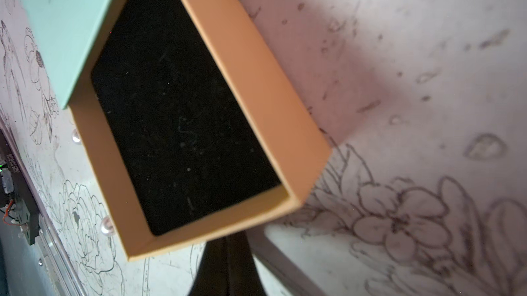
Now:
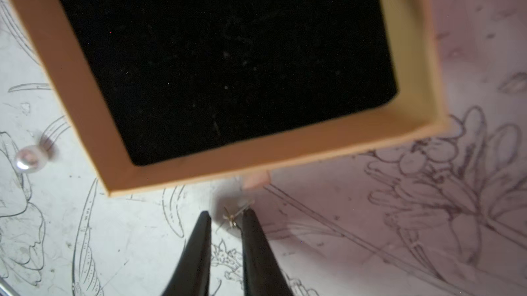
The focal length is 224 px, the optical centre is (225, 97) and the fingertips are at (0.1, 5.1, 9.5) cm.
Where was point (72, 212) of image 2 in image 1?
[138, 273]
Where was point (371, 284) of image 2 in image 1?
out of view
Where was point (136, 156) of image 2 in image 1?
[153, 228]
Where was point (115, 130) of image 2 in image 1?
[138, 207]
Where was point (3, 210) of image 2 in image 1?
[102, 265]
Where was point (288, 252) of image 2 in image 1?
out of view
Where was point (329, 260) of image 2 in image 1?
out of view
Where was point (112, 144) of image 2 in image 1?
[135, 217]
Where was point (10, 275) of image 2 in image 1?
out of view
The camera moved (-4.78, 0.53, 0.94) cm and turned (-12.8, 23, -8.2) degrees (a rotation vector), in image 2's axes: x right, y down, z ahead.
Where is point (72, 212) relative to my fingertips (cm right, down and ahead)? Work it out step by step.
In image 1: (138, 273)
Lens distortion: small
Corrected for the turn = (138, 273) rotated by (12.8, -23, 8.2) degrees = (6, 218)
Disparity in x = 6 - 72 = -66 px
Pixels from centre = 6 - 225 = -219 px
Depth = (focal length · move right - pixels from centre · move ahead) / disparity = (224 · (-4.78) - (-219) · 0.94) / (-66) = (-1070.72 - (-205.86)) / (-66) = -864.86 / (-66) = 13.1 cm
Right of the camera ≈ -9.0 cm
Down from the camera ≈ 6.3 cm
From the fingertips = (right, down, depth) - fingertips = (-9.0, 6.3, 13.1) - (0.1, 5.1, 9.5) = (-9.1, 1.2, 3.6) cm
Between the fingers? no
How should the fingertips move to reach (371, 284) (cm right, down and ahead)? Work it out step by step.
In image 1: out of view, so can't triangulate
Estimated depth ≈ 8.9 cm
Right of the camera ≈ 5.8 cm
Down from the camera ≈ 7.0 cm
From the fingertips = (right, down, depth) - fingertips = (5.8, 7.0, 8.9) - (0.1, 5.1, 9.5) = (5.7, 1.9, -0.6) cm
Between the fingers? no
